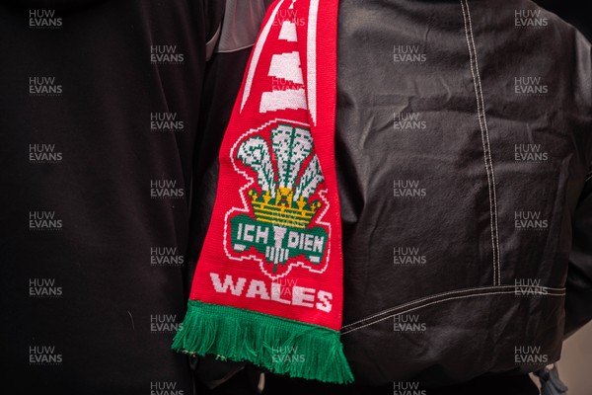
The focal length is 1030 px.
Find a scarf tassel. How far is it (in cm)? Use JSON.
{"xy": [262, 342], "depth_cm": 113.6}
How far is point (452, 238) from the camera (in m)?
1.139
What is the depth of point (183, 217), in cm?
114.5
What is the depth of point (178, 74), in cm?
112.3
